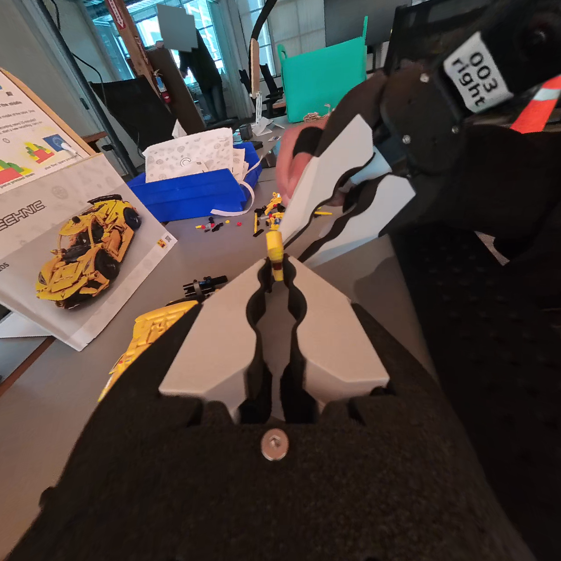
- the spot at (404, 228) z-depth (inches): 13.7
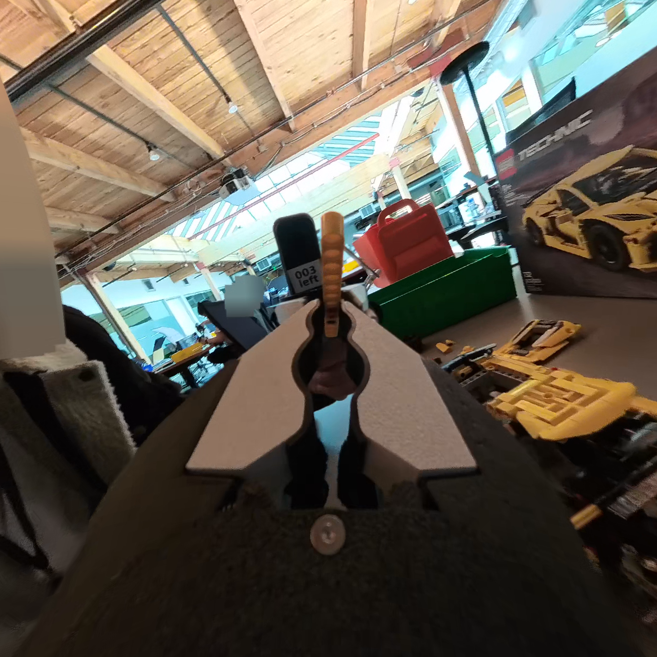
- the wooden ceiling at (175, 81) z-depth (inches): 128.8
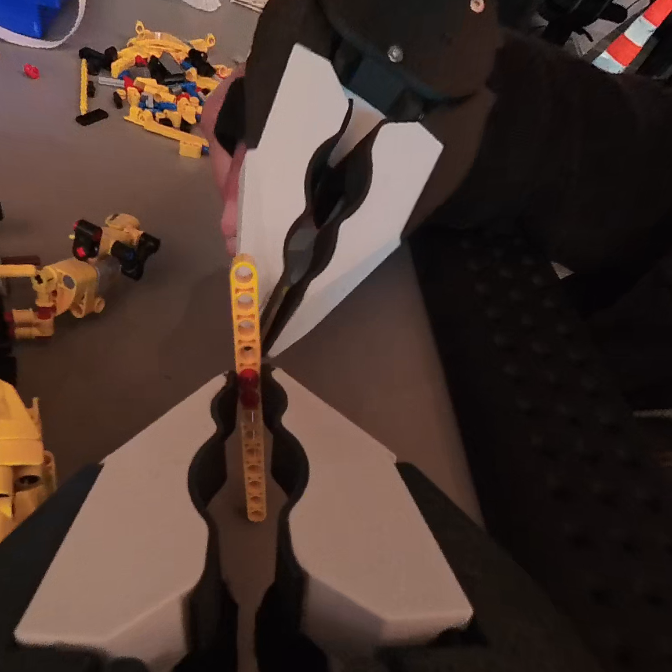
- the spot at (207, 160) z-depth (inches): 13.9
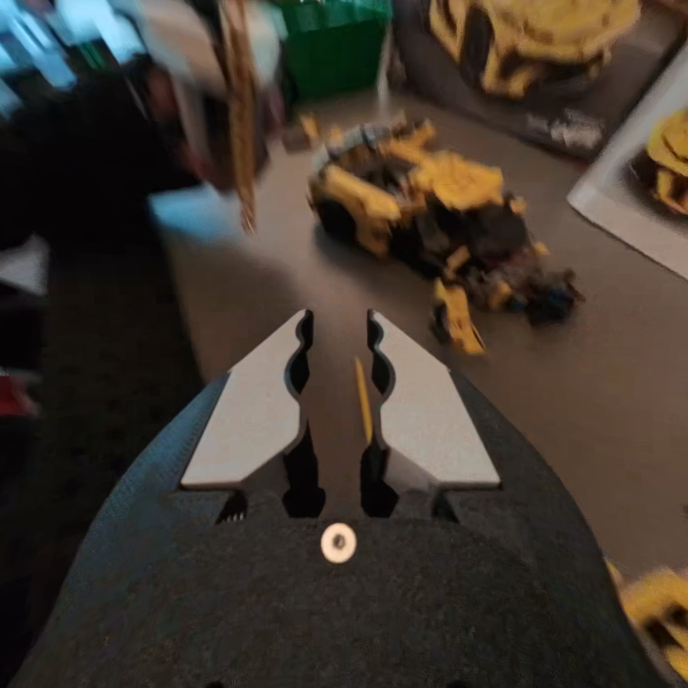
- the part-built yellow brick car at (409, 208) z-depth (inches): 9.5
